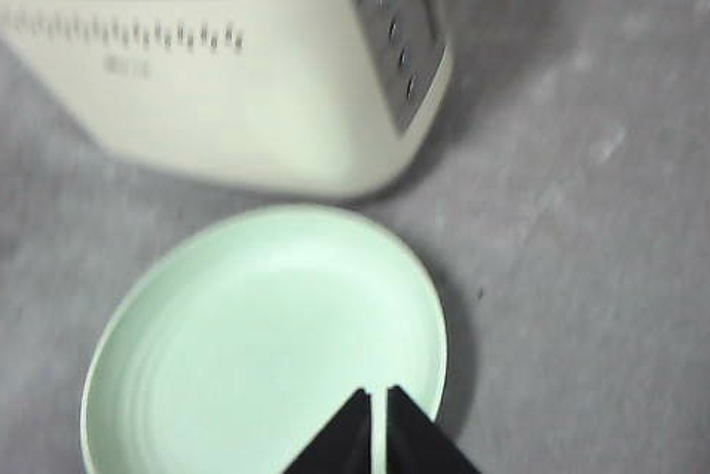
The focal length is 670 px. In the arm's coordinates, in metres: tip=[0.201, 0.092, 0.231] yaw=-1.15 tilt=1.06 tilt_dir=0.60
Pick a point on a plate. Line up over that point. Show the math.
Plate: at (285, 308)
Going straight down, the gripper lands: below the image
Gap right in the image: about -0.113 m
Gap up in the image: about 0.159 m
Image right, in the arm's axes = (cos(yaw), sin(yaw)) = (cos(-1.15), sin(-1.15)) = (0.408, -0.913)
Image up, in the arm's axes = (-sin(yaw), cos(yaw)) = (0.913, 0.408)
Move = gap right * image right + gap up * image up = -0.113 * (0.408, -0.913) + 0.159 * (0.913, 0.408) = (0.099, 0.168) m
New position = tip + move = (0.201, 0.092) + (0.099, 0.168) = (0.300, 0.260) m
Length of the move = sqrt(0.099^2 + 0.168^2) = 0.195 m
Lined up before moving (within 0.02 m)? 0.195 >= 0.02, so no
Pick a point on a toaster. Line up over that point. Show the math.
Toaster: at (263, 48)
Going straight down, the gripper lands: below the image
Gap right in the image: about -0.072 m
Gap up in the image: about 0.207 m
Image right, in the arm's axes = (cos(yaw), sin(yaw)) = (cos(-1.15), sin(-1.15)) = (0.408, -0.913)
Image up, in the arm's axes = (-sin(yaw), cos(yaw)) = (0.913, 0.408)
Move = gap right * image right + gap up * image up = -0.072 * (0.408, -0.913) + 0.207 * (0.913, 0.408) = (0.160, 0.150) m
New position = tip + move = (0.201, 0.092) + (0.160, 0.150) = (0.361, 0.242) m
Length of the move = sqrt(0.160^2 + 0.150^2) = 0.219 m
Lined up before moving (within 0.02 m)? 0.219 >= 0.02, so no
